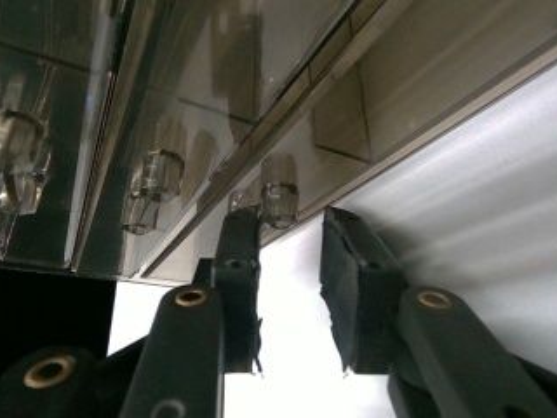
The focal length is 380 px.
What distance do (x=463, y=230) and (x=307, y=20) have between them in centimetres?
5.0

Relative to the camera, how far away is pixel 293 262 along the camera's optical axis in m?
0.132

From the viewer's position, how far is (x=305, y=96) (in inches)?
3.05

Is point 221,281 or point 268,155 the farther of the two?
point 268,155

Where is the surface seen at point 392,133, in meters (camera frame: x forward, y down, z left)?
(0.089, -0.017, -0.026)

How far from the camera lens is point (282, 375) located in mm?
125

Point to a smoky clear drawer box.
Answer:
[169,105]

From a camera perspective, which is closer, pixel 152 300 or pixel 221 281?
pixel 221 281

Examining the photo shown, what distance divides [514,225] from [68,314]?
3.773 feet

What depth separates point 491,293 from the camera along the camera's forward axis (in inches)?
2.76

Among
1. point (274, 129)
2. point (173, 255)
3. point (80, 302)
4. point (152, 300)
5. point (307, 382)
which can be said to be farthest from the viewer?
point (80, 302)

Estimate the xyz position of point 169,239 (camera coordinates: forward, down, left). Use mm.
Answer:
(141, 12, 41)

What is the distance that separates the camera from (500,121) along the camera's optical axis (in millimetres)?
74

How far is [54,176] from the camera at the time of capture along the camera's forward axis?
0.100 meters

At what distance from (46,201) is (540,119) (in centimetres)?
12.8

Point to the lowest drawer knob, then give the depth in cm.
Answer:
(281,201), 9.5 cm

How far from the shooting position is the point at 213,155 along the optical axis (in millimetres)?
95

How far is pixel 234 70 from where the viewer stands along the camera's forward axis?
70 millimetres
